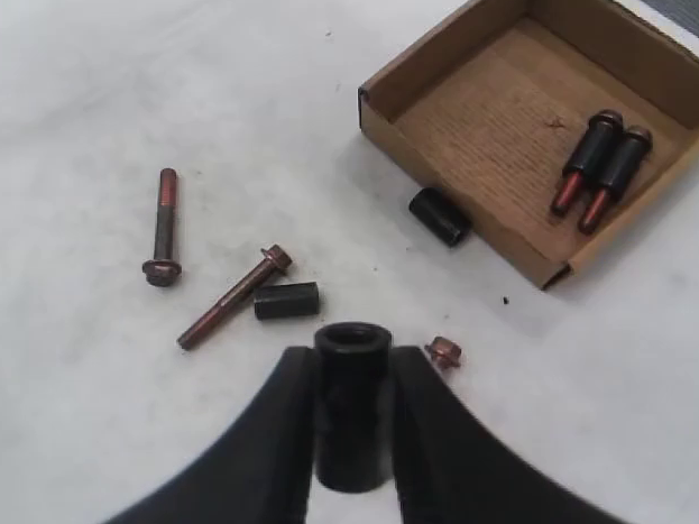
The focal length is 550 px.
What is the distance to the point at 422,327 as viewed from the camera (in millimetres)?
299

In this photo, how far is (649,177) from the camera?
0.322 meters

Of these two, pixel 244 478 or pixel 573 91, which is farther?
pixel 573 91

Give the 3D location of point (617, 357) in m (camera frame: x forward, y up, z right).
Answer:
(0.290, -0.049, 0.139)

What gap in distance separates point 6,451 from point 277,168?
0.206 metres

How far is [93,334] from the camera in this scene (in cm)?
30.4

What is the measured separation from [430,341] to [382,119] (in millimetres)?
125

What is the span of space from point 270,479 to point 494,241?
0.824 feet

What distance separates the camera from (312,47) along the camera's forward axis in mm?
368

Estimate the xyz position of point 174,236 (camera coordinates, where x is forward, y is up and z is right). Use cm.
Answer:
(32.2, 1.5, -10.2)

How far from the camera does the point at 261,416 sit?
0.290 feet

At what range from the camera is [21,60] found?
0.370 m

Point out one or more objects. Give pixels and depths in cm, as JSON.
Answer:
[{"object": "bolt", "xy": [231, 296], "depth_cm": 30.2}, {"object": "cardboard box", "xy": [487, 115], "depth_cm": 34.3}, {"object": "black sleeve", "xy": [352, 421], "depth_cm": 10.8}, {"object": "loose sleeve", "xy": [286, 301], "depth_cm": 29.0}]

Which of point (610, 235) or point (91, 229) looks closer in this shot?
point (610, 235)

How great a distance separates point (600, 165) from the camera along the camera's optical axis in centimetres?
31.2

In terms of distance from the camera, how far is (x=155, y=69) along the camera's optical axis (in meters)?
0.365

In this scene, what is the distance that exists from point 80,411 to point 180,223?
0.366ft
